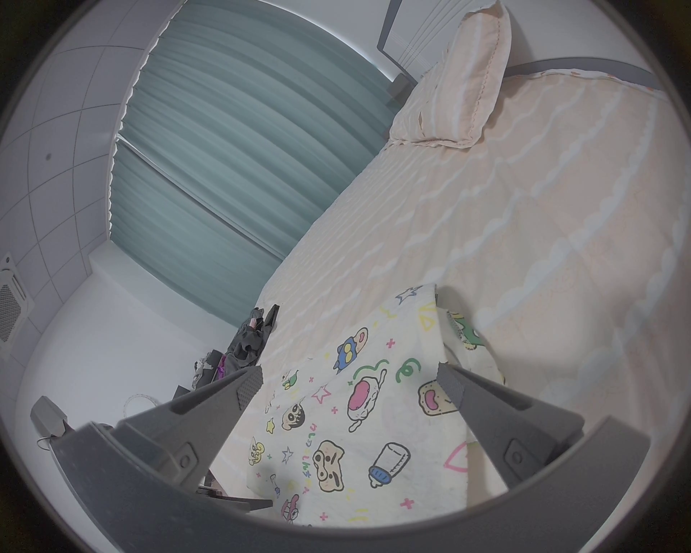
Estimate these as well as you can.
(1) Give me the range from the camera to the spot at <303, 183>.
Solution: Around 1391 millimeters
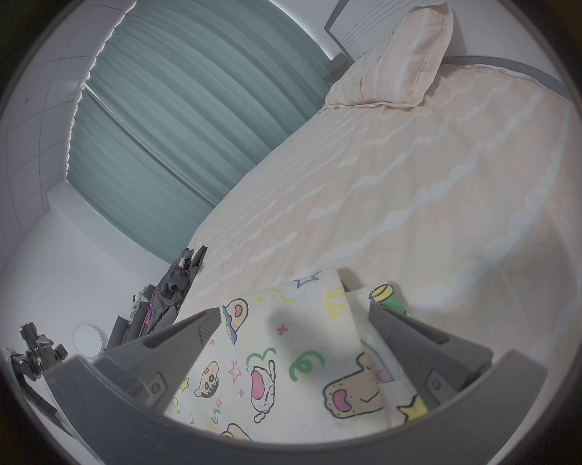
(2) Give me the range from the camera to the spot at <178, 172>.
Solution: Around 1332 millimeters
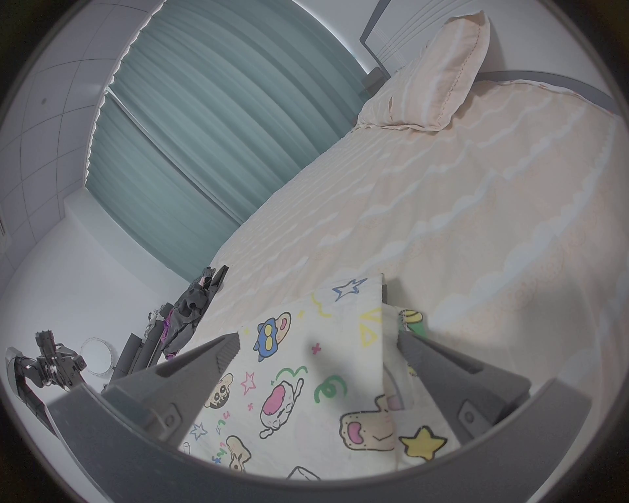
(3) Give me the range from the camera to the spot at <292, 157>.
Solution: Around 1318 millimeters
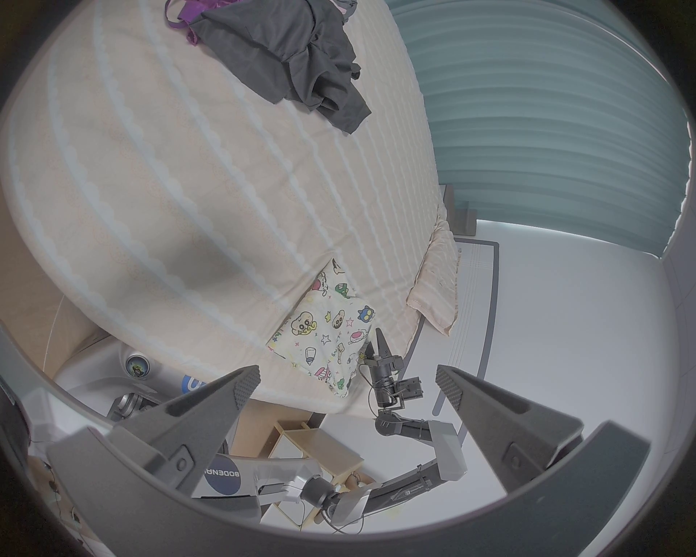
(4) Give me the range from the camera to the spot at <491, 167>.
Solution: Around 1075 millimeters
